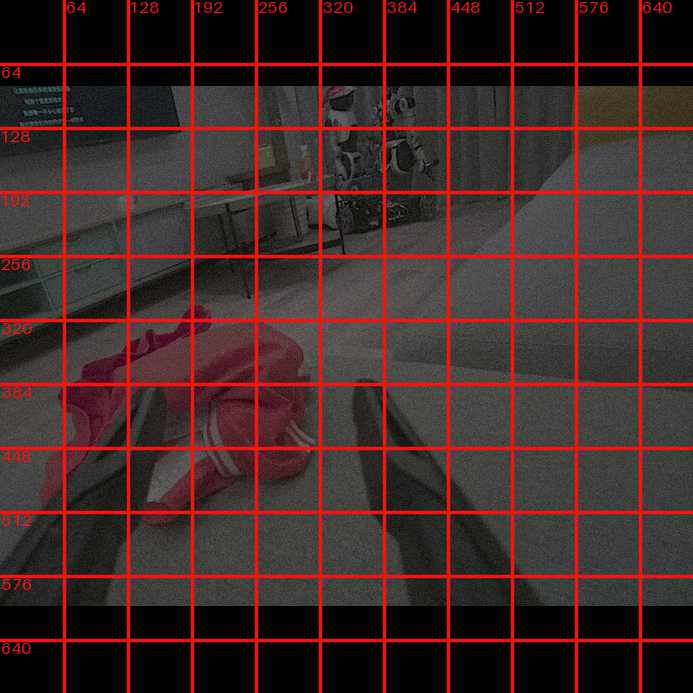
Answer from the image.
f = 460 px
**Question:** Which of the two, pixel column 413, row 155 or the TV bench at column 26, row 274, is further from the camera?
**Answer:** pixel column 413, row 155

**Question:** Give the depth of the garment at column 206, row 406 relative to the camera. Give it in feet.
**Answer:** 1

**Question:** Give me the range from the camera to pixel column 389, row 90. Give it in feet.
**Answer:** 11

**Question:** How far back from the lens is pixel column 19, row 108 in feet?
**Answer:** 6

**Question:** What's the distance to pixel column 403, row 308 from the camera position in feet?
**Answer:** 6

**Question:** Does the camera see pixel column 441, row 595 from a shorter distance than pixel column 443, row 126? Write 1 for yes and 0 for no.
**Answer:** 1

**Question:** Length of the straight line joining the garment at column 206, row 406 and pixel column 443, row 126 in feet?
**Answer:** 12

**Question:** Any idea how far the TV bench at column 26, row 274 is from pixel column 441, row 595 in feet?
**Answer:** 8

